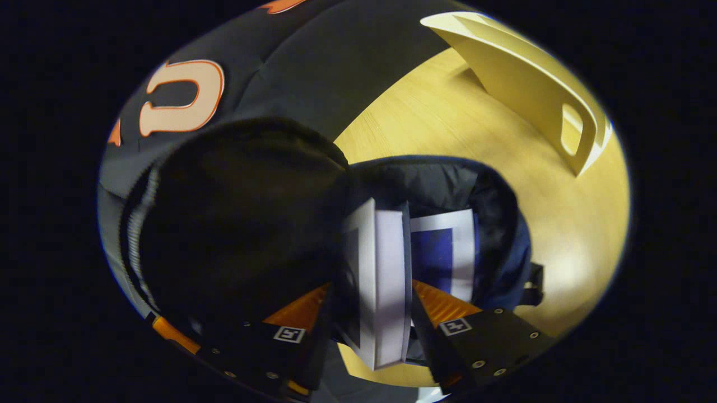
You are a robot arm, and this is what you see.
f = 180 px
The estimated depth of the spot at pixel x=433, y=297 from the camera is 9 centimeters.
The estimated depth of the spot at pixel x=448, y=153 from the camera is 22 centimeters.
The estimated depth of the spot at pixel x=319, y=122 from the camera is 41 centimeters.
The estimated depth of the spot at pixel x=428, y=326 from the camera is 6 centimeters.
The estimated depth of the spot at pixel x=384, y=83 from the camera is 35 centimeters.
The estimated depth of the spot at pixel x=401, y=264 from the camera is 11 centimeters.
